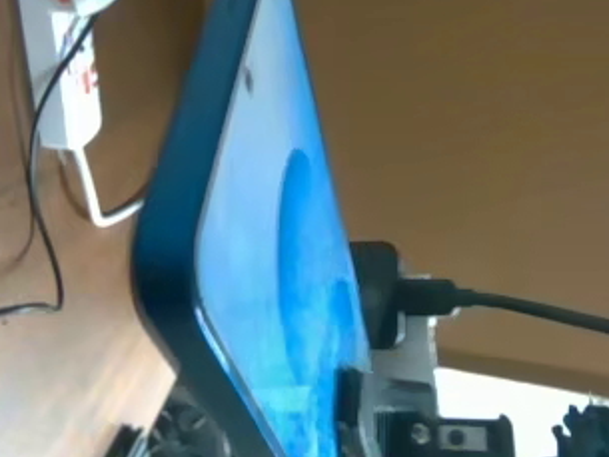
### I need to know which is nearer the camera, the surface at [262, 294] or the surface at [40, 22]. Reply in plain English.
It's the surface at [262, 294].

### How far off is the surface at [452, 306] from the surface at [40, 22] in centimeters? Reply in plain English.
I get 35cm.

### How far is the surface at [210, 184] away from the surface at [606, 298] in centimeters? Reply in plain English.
88cm

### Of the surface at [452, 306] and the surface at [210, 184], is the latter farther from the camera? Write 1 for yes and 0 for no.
0

